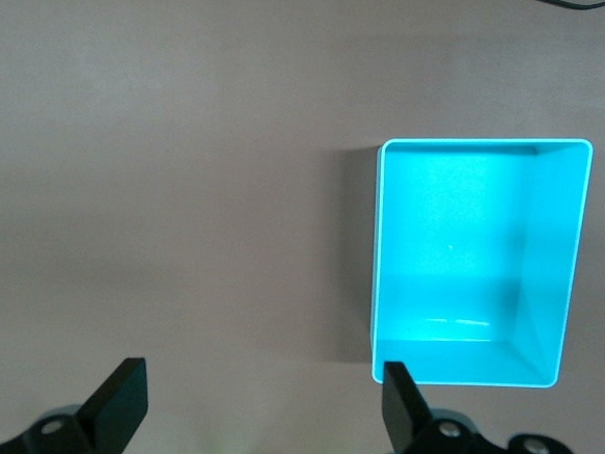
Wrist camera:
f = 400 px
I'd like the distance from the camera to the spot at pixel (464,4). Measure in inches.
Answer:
19.2
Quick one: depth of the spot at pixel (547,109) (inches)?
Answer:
20.2
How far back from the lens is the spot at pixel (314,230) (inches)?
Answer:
22.0
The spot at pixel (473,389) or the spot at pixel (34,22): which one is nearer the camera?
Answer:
spot at pixel (34,22)
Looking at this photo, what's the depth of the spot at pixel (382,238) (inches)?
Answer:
22.0
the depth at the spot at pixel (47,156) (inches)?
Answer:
21.7
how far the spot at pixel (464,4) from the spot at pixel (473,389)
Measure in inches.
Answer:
21.0
